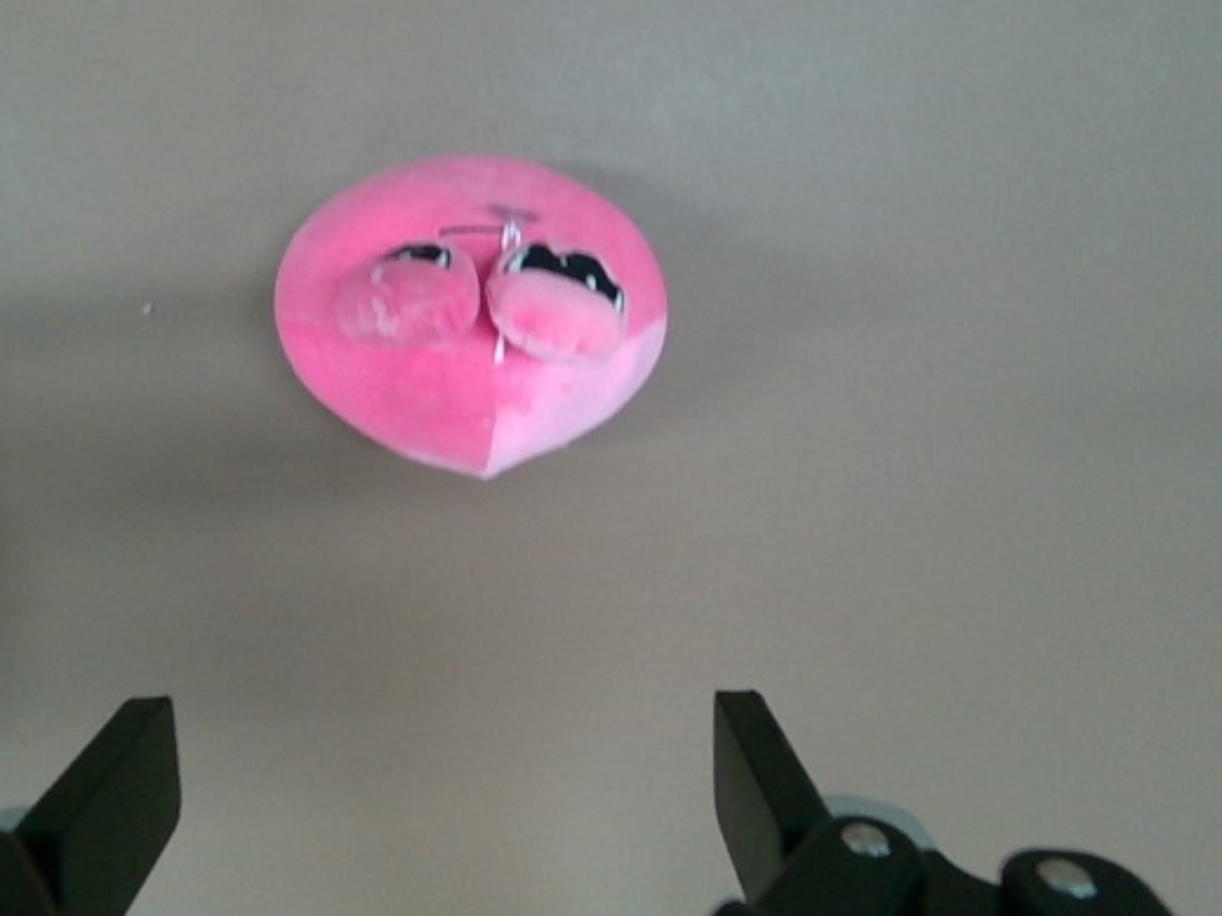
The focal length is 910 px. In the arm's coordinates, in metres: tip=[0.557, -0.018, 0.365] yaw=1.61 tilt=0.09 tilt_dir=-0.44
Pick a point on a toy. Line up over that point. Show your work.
Toy: pixel (474, 314)
Going straight down, the gripper lands at: (499, 409)
Error right in the image ≈ -0.006 m
Error up in the image ≈ 0.046 m
Image right, in the arm's axes = (cos(yaw), sin(yaw)) = (cos(1.61), sin(1.61)) = (-0.039, 0.999)
Image up, in the arm's axes = (-sin(yaw), cos(yaw)) = (-0.999, -0.039)
Move = error right · image right + error up · image up = -0.006 · (-0.039, 0.999) + 0.046 · (-0.999, -0.039) = (-0.046, -0.008) m
Target = tip + move = (0.557, -0.018) + (-0.046, -0.008) = (0.511, -0.026) m
Distance to move = √((-0.046)² + (-0.008)²) = 0.047 m
Lined up before moving (within 0.02 m)? 0.047 ≥ 0.02, so no
